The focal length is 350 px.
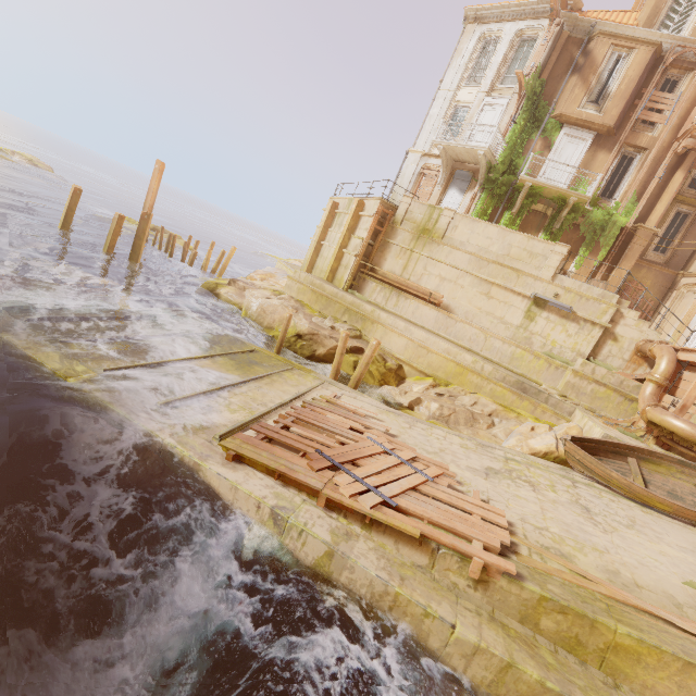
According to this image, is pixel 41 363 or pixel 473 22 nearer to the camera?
pixel 41 363

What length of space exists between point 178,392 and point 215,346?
12.9ft

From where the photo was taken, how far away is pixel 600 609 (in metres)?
5.06

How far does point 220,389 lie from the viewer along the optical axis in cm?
893

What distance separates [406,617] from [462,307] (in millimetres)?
13703

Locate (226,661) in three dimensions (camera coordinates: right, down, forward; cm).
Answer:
(-151, 392, 434)

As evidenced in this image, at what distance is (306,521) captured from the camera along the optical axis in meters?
5.53

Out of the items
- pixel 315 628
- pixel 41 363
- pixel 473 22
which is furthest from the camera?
pixel 473 22

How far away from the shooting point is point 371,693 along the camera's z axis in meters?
4.61

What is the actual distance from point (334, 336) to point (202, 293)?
7.65 meters

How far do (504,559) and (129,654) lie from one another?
5018 millimetres

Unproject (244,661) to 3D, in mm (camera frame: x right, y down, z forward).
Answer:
(-1327, 4008, 4445)

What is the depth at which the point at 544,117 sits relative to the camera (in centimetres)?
1920

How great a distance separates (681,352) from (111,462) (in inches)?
659

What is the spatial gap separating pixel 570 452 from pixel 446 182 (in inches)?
710

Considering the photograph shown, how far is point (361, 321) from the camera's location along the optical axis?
16.7 m

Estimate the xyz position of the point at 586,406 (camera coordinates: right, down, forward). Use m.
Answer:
(9.29, 2.26, 13.54)

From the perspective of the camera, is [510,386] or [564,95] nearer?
[510,386]

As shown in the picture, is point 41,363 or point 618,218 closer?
point 41,363

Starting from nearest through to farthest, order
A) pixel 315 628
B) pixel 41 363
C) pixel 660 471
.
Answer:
pixel 315 628 < pixel 41 363 < pixel 660 471

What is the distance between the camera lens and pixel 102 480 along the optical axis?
5.87 m

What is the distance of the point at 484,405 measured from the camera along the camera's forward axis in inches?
521

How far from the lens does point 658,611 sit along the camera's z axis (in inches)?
204
